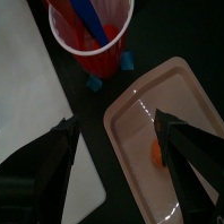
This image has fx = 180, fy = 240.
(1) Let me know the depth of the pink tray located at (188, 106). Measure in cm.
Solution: It's roughly 28.3 cm from the lens.
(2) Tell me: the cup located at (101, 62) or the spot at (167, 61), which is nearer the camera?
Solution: The cup located at (101, 62).
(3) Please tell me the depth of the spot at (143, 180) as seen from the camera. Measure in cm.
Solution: It's about 27.1 cm away.
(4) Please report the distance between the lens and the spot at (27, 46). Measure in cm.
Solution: I'd say 32.3 cm.
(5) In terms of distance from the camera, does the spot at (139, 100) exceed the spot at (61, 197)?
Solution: yes
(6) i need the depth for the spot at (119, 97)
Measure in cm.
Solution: 28.1 cm from the camera.
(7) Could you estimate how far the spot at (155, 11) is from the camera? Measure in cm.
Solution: It's 31.5 cm away.
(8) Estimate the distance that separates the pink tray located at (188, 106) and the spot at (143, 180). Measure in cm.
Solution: Estimated: 11.1 cm.
